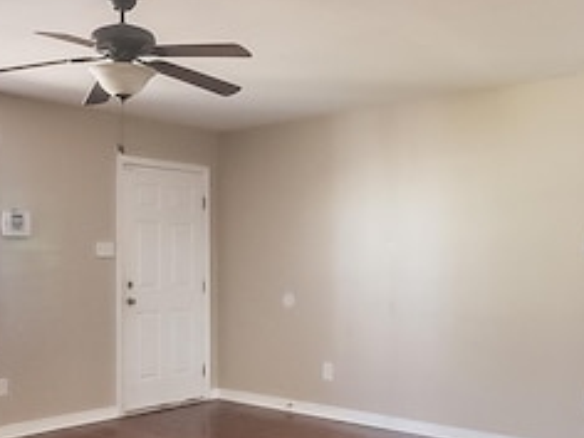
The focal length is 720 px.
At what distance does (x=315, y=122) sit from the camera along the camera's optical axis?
19.9ft

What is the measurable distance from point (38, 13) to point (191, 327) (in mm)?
3563

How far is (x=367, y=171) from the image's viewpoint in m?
5.73

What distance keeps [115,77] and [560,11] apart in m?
2.09

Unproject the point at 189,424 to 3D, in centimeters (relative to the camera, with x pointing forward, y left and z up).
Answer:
(546, 82, -161)

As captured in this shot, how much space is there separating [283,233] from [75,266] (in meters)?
1.78

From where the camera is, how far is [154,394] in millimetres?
5976

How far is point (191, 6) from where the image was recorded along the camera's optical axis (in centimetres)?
337

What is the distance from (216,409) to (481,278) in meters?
2.51

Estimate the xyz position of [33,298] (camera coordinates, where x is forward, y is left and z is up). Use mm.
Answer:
(5162, 1925, -593)

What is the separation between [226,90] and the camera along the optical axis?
11.2ft

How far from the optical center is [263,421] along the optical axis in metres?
5.61

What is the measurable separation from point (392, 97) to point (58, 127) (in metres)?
2.50

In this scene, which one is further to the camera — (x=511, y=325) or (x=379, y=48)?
(x=511, y=325)

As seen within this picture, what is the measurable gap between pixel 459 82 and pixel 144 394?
346 centimetres

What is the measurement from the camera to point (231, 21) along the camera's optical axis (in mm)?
3592

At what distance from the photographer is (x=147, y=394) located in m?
5.91

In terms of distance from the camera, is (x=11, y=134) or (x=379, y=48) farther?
(x=11, y=134)

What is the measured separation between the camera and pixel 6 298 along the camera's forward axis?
16.4ft

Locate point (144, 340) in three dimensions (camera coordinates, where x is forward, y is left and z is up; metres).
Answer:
(5.94, 1.26, -1.03)
